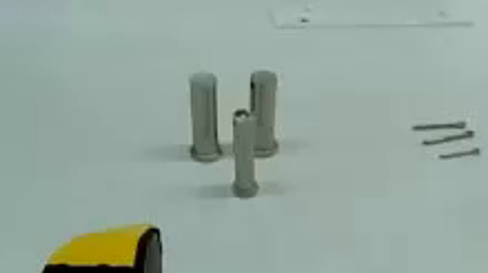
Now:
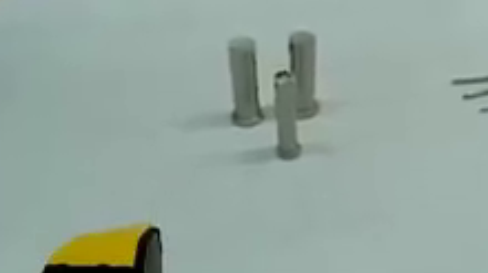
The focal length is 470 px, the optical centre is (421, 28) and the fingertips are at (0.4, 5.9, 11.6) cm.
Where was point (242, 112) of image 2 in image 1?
[201, 147]
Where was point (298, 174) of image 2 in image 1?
[257, 211]
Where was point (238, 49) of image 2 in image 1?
[199, 85]
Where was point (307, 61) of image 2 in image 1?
[268, 100]
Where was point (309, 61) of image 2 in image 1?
[270, 100]
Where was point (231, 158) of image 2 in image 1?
[189, 192]
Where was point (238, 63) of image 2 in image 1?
[199, 98]
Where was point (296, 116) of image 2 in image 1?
[255, 154]
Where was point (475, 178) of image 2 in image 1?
[434, 224]
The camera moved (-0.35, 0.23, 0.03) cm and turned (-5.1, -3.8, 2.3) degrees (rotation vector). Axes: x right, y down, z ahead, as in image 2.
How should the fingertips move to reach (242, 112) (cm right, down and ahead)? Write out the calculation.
In image 1: (201, 147)
Lens distortion: too large to triangulate
Depth ≈ 32.5 cm
Right of the camera ≈ -13.1 cm
Down from the camera ≈ 6.2 cm
Offset = (right, down, depth) - fingertips = (-13.1, 6.2, 32.5) - (0.4, 5.9, 11.6) = (-13.5, 0.3, 20.9) cm
Between the fingers? no
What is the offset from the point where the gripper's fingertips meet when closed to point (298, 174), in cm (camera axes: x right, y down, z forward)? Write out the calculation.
In image 1: (257, 211)
Lens distortion: too large to triangulate
Depth ≈ 29.4 cm
Right of the camera ≈ -8.2 cm
Down from the camera ≈ 9.7 cm
Offset = (right, down, depth) - fingertips = (-8.2, 9.7, 29.4) - (0.4, 5.9, 11.6) = (-8.6, 3.8, 17.8) cm
Between the fingers? no
